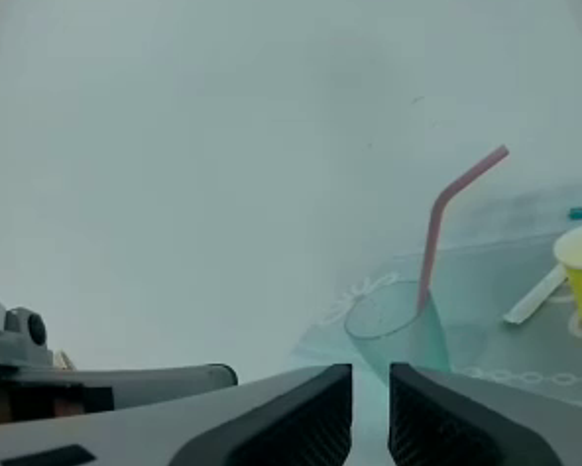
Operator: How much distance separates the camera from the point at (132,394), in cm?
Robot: 12.2 centimetres
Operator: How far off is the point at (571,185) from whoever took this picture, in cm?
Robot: 40.4 centimetres
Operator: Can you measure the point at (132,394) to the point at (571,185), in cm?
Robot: 68.1 centimetres
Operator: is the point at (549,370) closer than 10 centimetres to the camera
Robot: nope
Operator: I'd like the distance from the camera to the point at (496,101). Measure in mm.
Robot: 574 millimetres
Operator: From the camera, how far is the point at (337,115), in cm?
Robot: 72.1 centimetres
